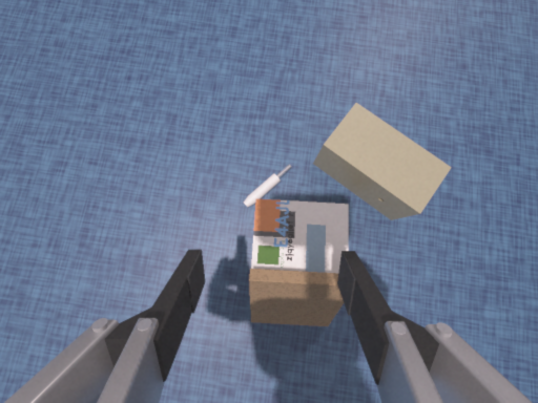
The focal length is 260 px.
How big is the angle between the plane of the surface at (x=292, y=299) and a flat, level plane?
about 58°
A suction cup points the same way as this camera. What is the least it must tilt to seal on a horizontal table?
about 10°
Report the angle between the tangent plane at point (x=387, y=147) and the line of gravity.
about 90°
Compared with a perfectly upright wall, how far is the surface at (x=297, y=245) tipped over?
about 90°
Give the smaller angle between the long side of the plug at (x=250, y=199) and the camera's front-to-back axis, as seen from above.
about 44°
